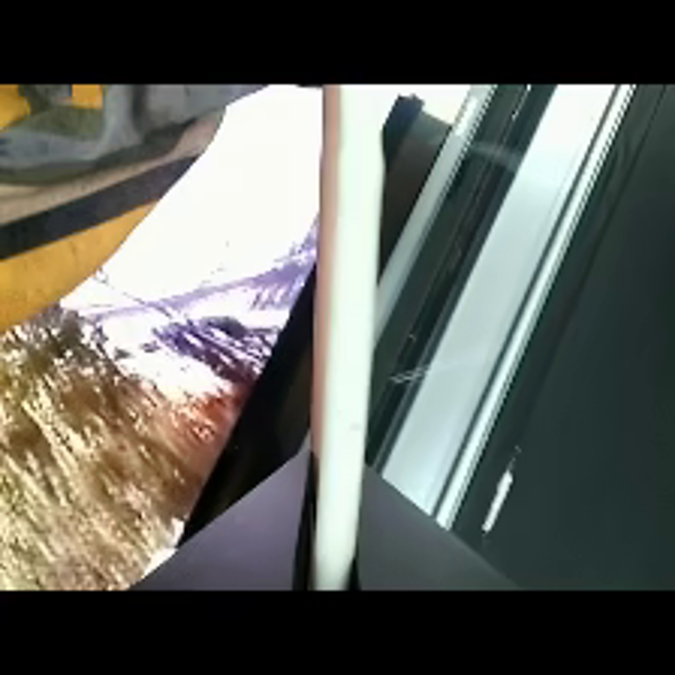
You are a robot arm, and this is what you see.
Which is closer to where the photo was taken from, the surface at x=610, y=233 or the surface at x=76, y=429?

surface at x=76, y=429

How far into the scene is the surface at x=19, y=465, counting from the camera (inches)? A rough figure will do. Leave out the unit.

12

Estimate the true distance between the surface at x=278, y=221 and the surface at x=76, y=429. In inches, please. A rough figure will do. Leave out the unit.

5

How far from the camera would you say the surface at x=140, y=393 is (inches)? A rough figure will do. Leave out the unit.

13

How far away does the surface at x=278, y=221 sit from the point where this was shot (inches)? A rough figure will do. Leave out the unit.

14

Give the 3D distance separating the surface at x=610, y=233 and the surface at x=19, y=465. In inches, please. A rough figure will do. Leave out the unit.

12

